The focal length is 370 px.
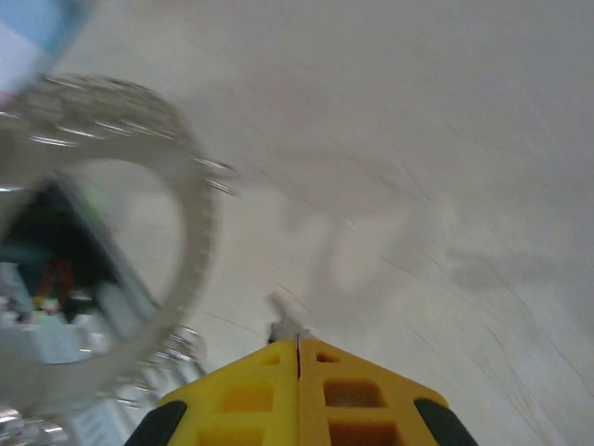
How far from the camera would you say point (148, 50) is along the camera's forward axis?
433 millimetres

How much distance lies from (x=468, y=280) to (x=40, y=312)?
0.42 metres

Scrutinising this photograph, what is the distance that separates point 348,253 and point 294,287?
0.05 metres

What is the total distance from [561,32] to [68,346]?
0.48 meters

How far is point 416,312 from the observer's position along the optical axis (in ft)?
0.76

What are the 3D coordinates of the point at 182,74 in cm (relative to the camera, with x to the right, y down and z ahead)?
(-12.0, -16.2, 39.4)

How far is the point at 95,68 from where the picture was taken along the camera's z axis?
1.549 feet

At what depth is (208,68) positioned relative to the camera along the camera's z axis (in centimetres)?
37.8

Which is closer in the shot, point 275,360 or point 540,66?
point 275,360

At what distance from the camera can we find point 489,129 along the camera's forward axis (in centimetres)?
24.2

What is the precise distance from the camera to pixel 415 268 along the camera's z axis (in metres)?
0.24

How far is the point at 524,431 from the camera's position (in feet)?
0.64

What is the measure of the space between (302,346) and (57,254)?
37.6 cm

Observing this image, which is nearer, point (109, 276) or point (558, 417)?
point (558, 417)

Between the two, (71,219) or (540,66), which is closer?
(540,66)

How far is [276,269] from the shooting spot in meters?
0.28

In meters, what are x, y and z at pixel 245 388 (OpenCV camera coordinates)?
(-0.009, 0.033, 0.072)
